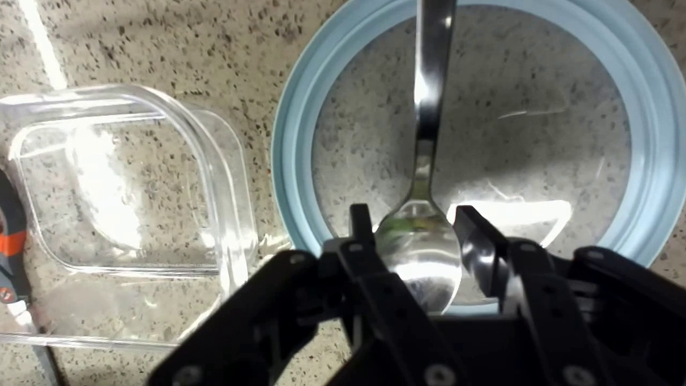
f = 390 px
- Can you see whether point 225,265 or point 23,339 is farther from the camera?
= point 23,339
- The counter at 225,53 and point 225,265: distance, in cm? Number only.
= 12.4
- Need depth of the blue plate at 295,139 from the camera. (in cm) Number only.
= 20.4
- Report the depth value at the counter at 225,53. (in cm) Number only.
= 21.2
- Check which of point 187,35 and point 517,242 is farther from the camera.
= point 187,35
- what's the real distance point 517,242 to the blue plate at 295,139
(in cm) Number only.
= 12.0
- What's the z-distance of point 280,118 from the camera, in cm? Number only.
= 19.9
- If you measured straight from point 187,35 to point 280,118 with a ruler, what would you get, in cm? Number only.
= 7.3
